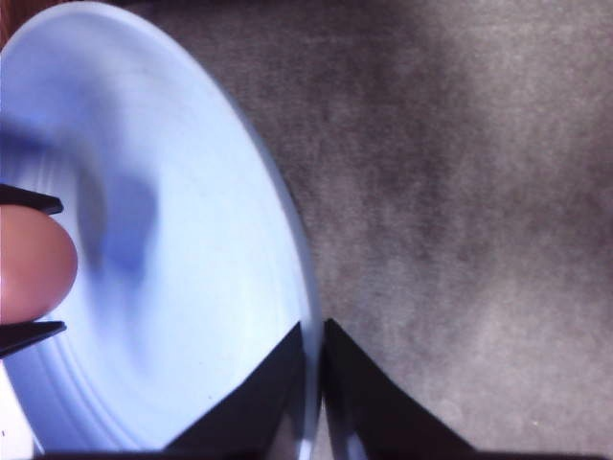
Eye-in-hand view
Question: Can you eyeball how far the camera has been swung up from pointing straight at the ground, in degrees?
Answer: 37 degrees.

